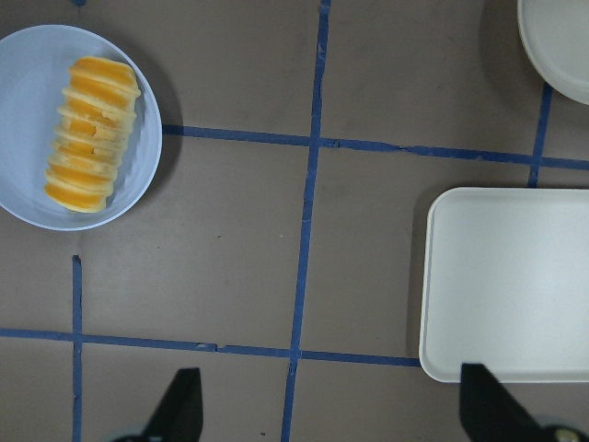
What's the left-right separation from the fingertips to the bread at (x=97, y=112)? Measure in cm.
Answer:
I'd say 19.9 centimetres to the left.
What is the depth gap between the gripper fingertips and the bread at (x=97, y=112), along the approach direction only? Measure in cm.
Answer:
Something like 25.5 centimetres.
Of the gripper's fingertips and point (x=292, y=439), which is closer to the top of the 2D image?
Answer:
The gripper's fingertips are closer to the top edge than point (x=292, y=439).
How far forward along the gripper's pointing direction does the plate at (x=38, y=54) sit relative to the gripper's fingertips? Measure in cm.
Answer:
Estimated 28.8 centimetres.
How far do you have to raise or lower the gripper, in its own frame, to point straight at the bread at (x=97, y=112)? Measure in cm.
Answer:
The up/down move of the end effector in its own frame that lines it up with the bread at (x=97, y=112) is 13.2 centimetres up.
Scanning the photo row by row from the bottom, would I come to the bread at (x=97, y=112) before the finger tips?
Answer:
No.
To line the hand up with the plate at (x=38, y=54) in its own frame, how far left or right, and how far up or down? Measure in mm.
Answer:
Go 271 millimetres to the left and 193 millimetres up.
